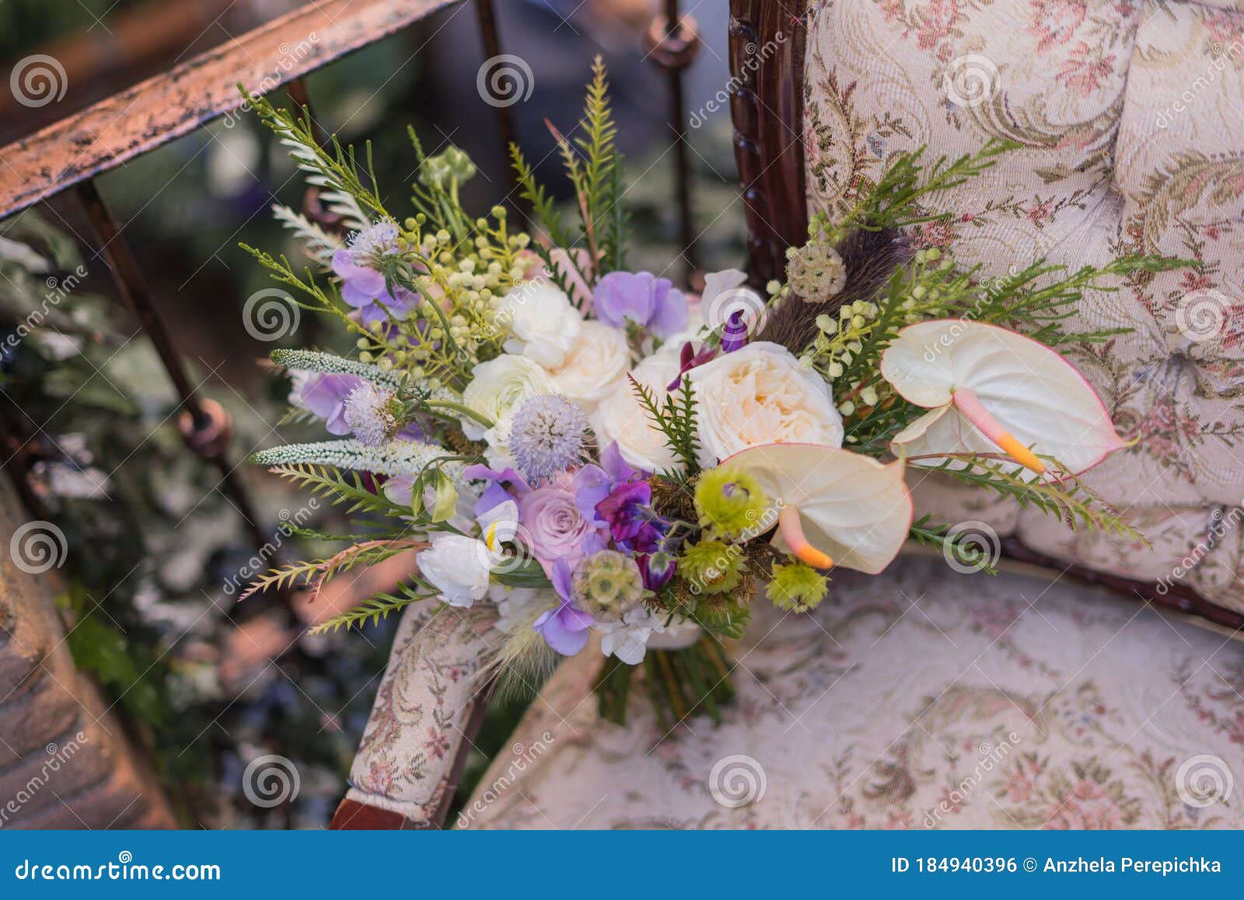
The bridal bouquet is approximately 380 millimeters in width.
